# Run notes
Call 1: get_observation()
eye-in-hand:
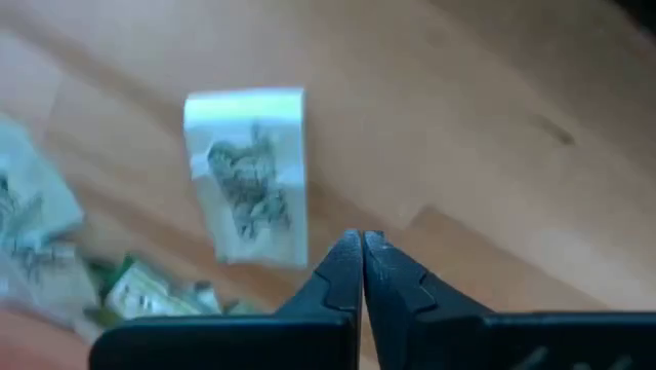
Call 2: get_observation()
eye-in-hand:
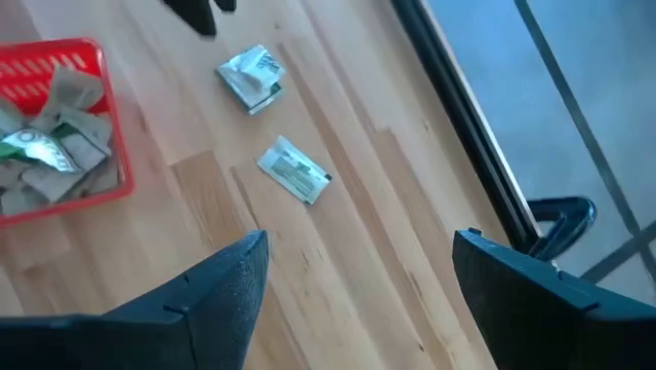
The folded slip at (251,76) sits 12 inches from the camera.
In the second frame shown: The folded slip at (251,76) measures 2 inches across.
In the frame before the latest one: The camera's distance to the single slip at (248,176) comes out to 4 inches.
